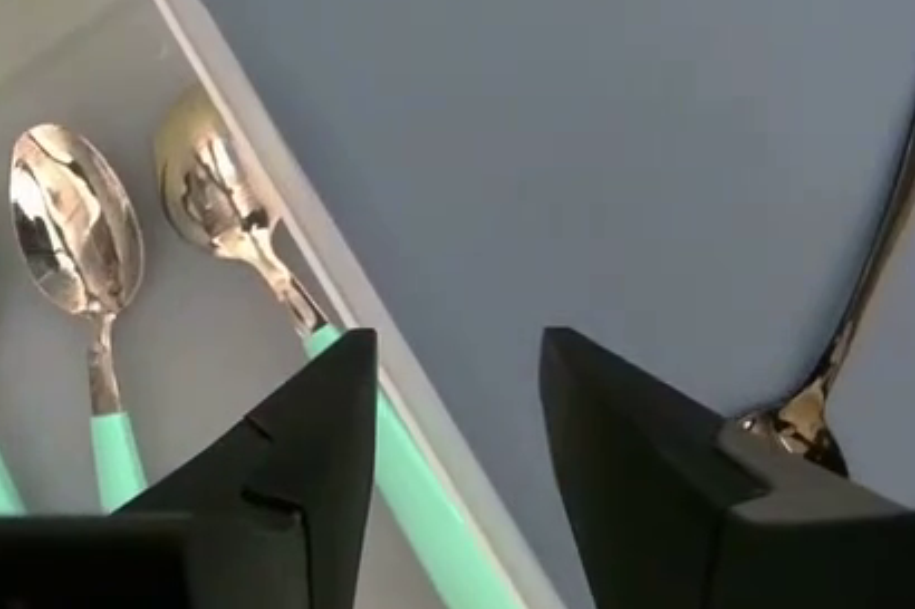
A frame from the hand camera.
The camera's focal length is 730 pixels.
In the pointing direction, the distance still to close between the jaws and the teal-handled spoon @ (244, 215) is 9.9 centimeters.
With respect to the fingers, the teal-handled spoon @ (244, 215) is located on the left.
